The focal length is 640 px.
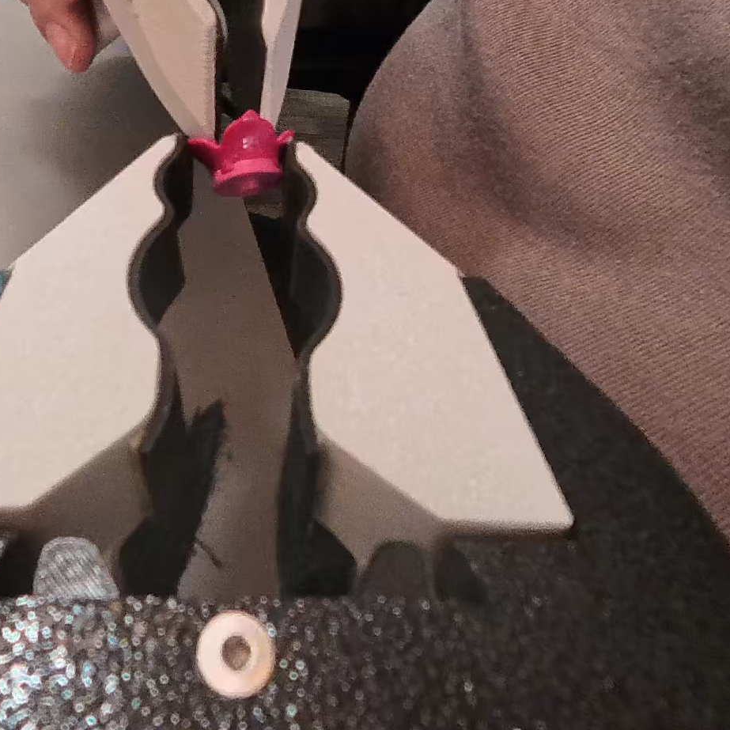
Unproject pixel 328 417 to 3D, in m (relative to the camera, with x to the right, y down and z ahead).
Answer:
(-0.005, 0.005, 0.077)

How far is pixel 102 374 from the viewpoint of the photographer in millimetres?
76

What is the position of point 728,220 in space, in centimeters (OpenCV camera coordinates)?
(7.3, -3.3, 14.8)

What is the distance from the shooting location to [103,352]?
7.8cm

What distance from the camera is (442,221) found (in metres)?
0.187

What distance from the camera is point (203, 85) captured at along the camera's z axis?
0.123 m

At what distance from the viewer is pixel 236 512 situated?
175 mm

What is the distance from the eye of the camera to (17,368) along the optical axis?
7.4 centimetres

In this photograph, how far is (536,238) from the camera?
0.559 ft

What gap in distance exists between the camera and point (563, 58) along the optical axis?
0.174 metres

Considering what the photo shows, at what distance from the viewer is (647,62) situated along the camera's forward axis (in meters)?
0.165
